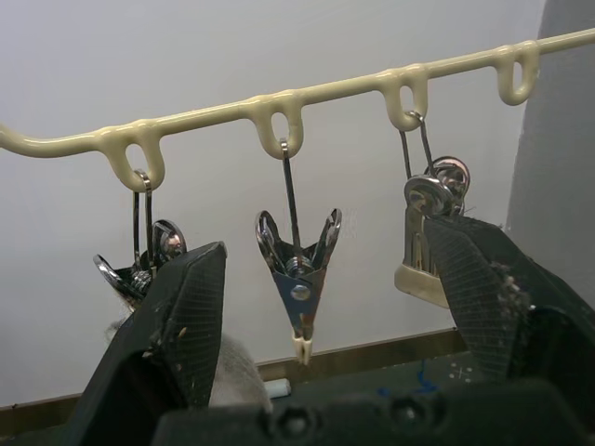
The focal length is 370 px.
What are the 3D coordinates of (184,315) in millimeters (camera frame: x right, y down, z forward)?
(-23, 18, 72)

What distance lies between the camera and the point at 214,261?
0.321 ft

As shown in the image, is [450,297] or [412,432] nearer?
[412,432]

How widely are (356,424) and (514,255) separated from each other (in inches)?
1.80

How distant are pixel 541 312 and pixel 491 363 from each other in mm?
16

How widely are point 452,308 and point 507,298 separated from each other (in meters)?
0.025

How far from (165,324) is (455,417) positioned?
0.050 m

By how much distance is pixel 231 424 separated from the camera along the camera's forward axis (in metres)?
0.055

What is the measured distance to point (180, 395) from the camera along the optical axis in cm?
6.7

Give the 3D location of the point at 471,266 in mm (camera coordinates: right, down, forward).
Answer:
(37, 9, 78)

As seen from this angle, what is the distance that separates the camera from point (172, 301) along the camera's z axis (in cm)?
7.0

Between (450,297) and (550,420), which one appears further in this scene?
(450,297)

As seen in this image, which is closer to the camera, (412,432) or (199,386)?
(412,432)

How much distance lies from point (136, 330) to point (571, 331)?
7.5 cm

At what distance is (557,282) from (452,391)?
29 millimetres

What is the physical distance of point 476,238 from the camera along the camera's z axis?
0.080 metres

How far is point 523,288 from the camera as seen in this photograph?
6.5 cm

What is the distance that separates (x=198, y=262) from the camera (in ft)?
0.283

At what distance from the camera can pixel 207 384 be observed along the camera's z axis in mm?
77

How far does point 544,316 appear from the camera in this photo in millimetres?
62

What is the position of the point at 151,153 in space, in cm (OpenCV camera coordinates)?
(-7.4, -3.4, 18.1)
